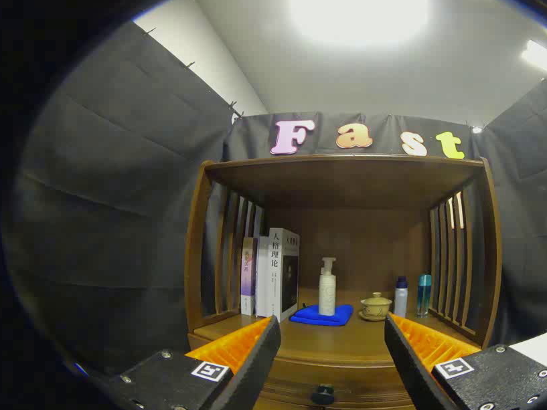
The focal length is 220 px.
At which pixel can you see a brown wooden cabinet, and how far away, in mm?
[343,367], 232 mm

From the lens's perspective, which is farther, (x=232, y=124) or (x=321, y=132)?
(x=232, y=124)

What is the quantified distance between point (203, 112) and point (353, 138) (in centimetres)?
101.5

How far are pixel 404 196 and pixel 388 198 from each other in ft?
0.143

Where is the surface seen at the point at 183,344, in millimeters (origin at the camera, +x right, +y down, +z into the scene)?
(-542, 788, 850)

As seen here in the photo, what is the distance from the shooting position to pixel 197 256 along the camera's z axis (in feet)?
1.322

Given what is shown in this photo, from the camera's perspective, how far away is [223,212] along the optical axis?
1.677ft

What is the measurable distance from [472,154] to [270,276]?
1570 mm

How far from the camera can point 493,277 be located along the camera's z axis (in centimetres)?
18.9

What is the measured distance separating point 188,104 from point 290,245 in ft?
3.924

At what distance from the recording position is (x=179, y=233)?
1057mm

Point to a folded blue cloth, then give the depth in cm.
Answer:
(323, 314), 48.4 cm

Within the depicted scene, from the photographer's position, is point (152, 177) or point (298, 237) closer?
point (298, 237)

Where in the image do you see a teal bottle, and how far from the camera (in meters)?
(424, 295), 0.425 meters

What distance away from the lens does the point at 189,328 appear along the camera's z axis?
34.2 cm

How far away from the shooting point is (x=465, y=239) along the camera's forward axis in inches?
12.20

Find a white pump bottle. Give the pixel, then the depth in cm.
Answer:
[328, 287], 50.6 cm

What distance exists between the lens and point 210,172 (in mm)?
454

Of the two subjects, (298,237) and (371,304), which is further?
(298,237)

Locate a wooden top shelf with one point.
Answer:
(343,166)

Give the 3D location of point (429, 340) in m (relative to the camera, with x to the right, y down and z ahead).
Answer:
(0.080, 0.085, 0.074)

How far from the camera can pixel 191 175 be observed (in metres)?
1.183

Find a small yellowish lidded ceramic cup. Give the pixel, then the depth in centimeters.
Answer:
(376, 305), 43.4 centimeters
